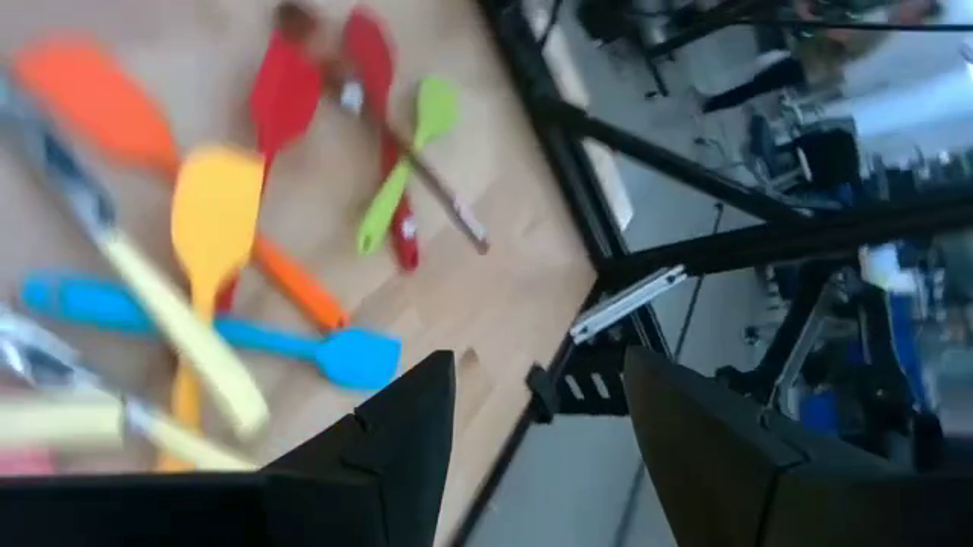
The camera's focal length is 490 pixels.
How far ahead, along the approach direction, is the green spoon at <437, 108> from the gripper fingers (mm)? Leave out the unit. 340
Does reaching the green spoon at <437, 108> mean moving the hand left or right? left
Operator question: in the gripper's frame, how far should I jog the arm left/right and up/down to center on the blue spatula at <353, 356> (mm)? left: 99, down: 100
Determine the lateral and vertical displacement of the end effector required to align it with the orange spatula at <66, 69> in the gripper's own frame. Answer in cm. left: 20.7, up: 7.0
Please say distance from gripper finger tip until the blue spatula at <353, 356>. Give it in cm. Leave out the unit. 23.2
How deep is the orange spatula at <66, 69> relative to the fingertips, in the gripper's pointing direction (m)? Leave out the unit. 0.148
